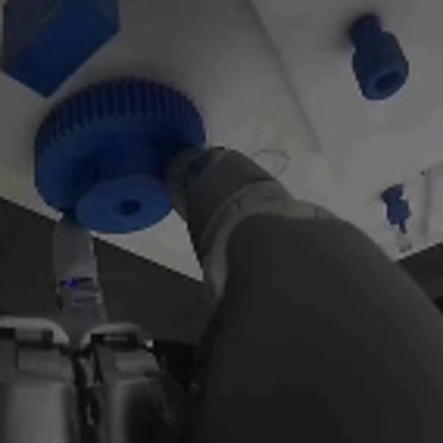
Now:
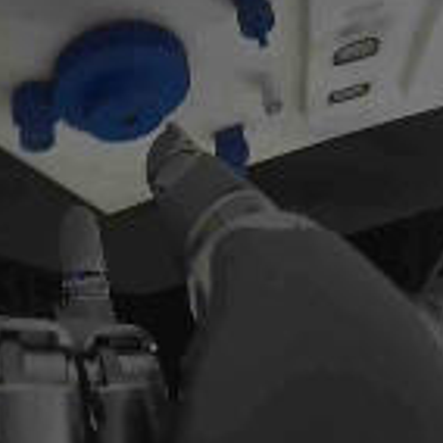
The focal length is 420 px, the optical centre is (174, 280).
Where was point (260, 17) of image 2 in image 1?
[401, 216]
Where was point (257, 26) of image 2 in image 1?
[399, 222]
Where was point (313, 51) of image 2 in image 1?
[433, 213]
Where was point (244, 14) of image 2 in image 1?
[391, 214]
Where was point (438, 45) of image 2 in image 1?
out of view
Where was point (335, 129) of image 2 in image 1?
out of view
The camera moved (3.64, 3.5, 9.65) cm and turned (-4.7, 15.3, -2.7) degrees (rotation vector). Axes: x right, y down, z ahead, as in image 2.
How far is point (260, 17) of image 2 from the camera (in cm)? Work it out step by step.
In image 1: (401, 216)
Lens distortion: too large to triangulate
Depth by eye ≈ 14.2 cm
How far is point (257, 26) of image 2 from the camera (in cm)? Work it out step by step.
In image 1: (399, 222)
Lens distortion: too large to triangulate
Depth by eye ≈ 14.3 cm
